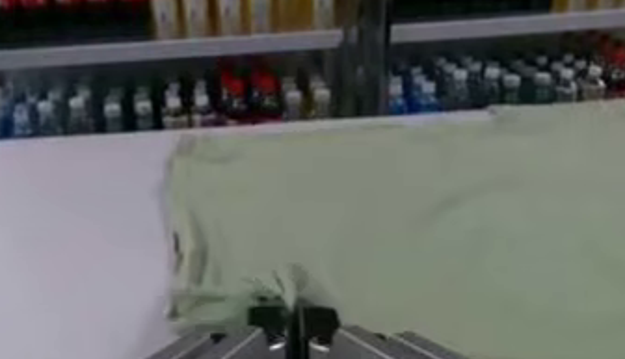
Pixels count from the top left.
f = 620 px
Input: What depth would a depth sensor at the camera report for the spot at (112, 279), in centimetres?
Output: 39.8cm
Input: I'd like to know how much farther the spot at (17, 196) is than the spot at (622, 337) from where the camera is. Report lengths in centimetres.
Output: 15.3cm
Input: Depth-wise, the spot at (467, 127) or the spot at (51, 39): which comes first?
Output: the spot at (467, 127)
